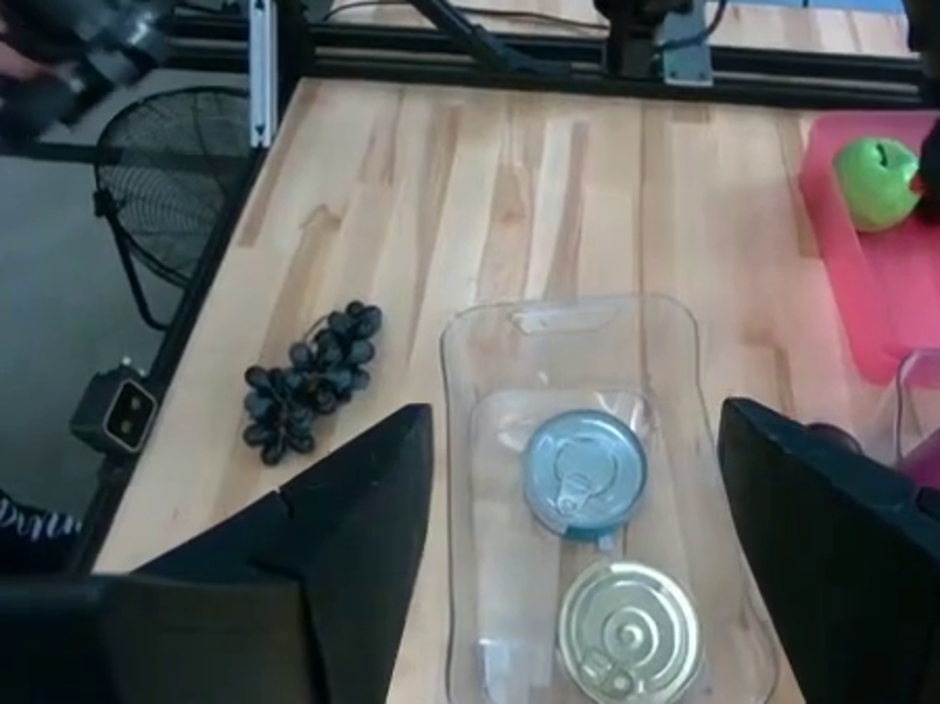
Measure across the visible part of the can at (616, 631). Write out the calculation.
Real span ≈ 8.3 cm
Opposite edges: (558, 631), (698, 631)
Span in pixels = 698 − 558 = 140 px
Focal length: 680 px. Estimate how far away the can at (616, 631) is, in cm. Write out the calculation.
Depth = focal length × real span ÷ span in pixels = 680 × 8.3 ÷ 140 = 40.3 cm
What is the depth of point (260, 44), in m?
0.664
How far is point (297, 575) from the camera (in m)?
0.058
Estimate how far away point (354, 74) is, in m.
0.737
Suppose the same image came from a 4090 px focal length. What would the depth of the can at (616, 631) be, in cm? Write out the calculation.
Depth = focal length × real span ÷ span in pixels = 4090 × 8.3 ÷ 140 = 242.5 cm
